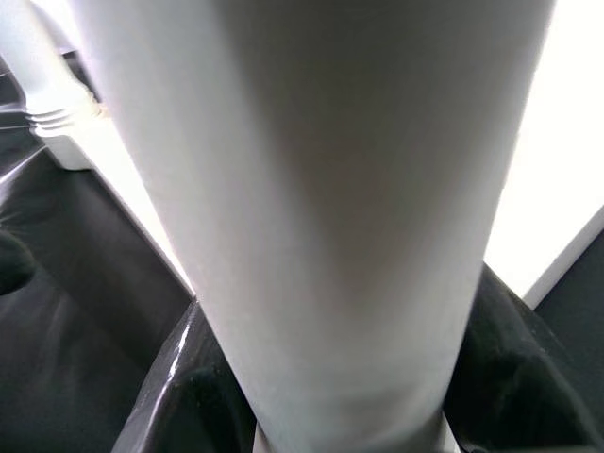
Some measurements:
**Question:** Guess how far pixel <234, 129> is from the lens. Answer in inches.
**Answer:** 1.7 inches

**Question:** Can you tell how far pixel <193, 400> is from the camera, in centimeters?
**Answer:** 5.7 centimeters

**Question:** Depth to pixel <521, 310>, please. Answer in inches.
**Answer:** 2.4 inches

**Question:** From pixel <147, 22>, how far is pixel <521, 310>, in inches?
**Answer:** 2.6 inches

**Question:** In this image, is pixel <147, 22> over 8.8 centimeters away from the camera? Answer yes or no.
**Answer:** no

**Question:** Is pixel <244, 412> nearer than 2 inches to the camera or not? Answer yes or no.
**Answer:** no

